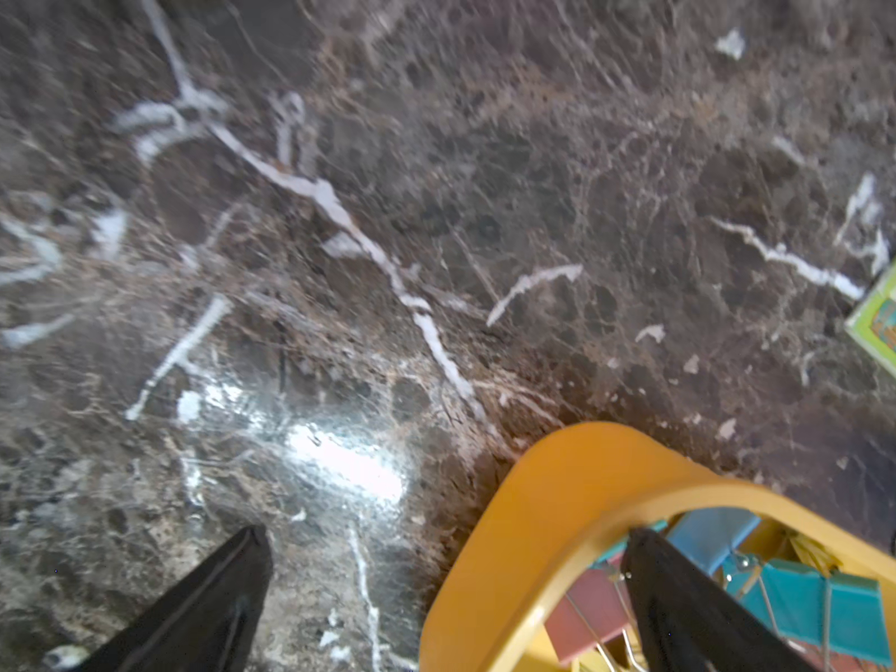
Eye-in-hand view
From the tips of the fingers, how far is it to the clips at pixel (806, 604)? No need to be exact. Estimated at 16 cm.
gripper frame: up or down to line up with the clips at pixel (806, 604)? Move the gripper down.
